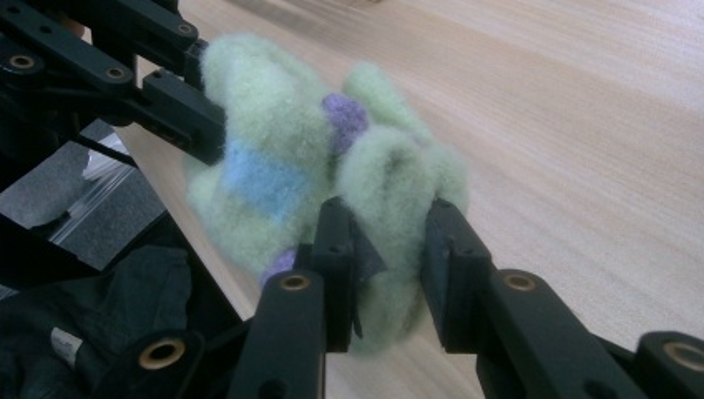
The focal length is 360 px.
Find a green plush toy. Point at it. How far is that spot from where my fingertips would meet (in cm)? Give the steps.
Where the fingertips would meet: at (379, 220), depth ≈ 11.2 cm
Green plush toy: at (321, 145), depth ≈ 8.9 cm
Ahead = object depth - fingertip depth = 8.9 - 11.2 = -2.3 cm
Right of the fingertips ≈ -1.6 cm
Down from the fingertips ≈ -2.0 cm
Distance = sqrt(ahead^2 + right^2 + down^2) = sqrt((-2.3)^2 + (-1.6)^2 + (-2.0)^2) = 3.4 cm
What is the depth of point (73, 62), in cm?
11.1
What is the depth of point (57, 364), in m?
0.282
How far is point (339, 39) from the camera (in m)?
0.229
